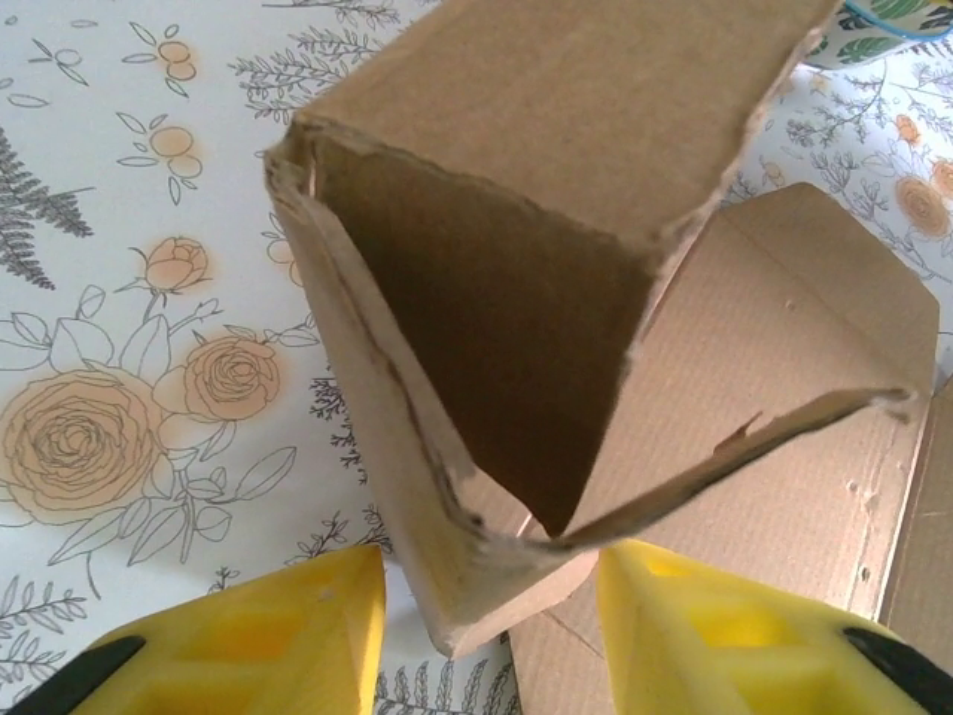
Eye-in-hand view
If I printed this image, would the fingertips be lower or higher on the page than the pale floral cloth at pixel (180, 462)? The fingertips are lower in the image.
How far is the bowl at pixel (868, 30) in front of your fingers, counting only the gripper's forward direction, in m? Approximately 0.235 m.
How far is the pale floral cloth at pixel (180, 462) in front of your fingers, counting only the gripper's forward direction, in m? Approximately 0.062 m.
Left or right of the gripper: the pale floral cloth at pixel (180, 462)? Going by the photo, left.
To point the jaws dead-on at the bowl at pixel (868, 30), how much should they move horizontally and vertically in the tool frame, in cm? The in-plane displacement from the gripper axis to the bowl at pixel (868, 30) amounts to 17.6 cm to the right and 9.2 cm up.
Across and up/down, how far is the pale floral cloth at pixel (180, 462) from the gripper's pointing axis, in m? The gripper should go 0.086 m to the left and 0.024 m down.
